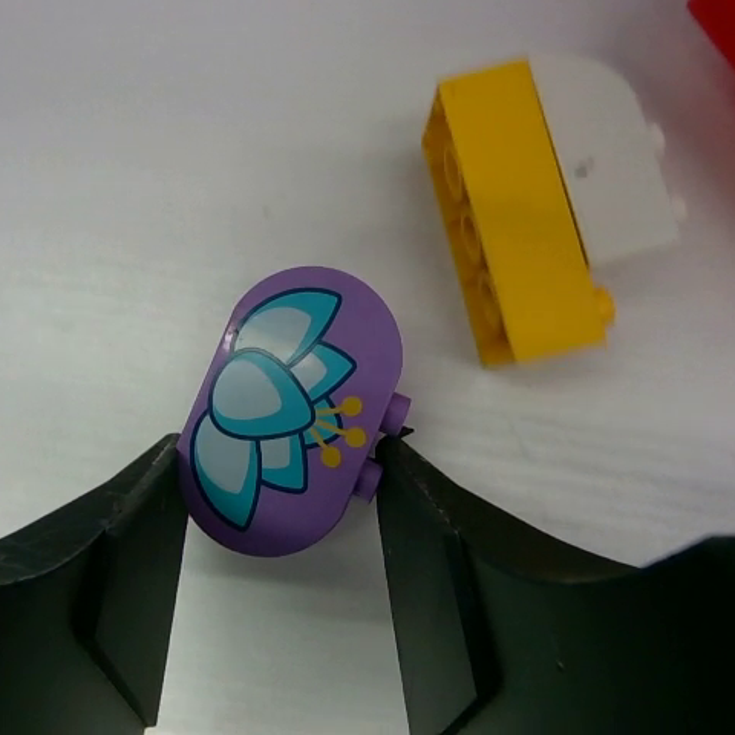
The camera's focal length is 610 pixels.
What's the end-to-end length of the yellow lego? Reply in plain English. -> close to 6.3 cm
